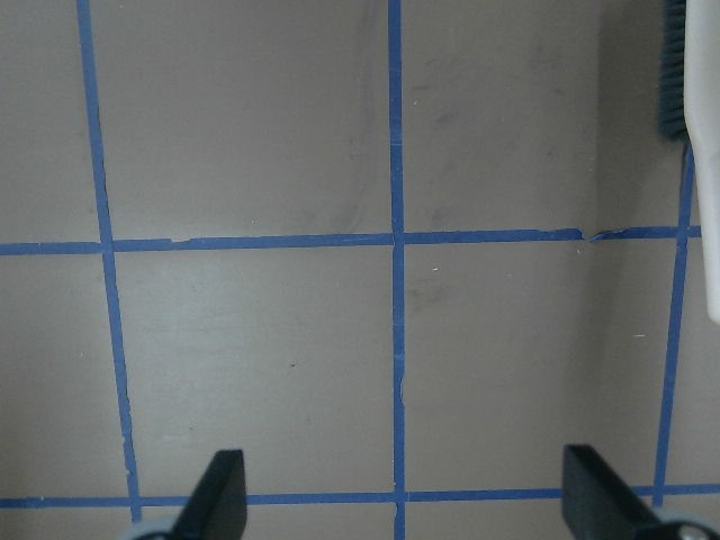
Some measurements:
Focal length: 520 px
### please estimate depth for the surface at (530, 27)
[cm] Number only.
40.4

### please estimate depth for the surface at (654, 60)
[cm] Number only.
40.7

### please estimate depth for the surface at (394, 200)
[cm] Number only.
43.0

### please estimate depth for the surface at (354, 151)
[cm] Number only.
42.2

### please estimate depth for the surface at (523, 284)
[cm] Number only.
44.3

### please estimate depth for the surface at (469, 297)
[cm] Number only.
44.5

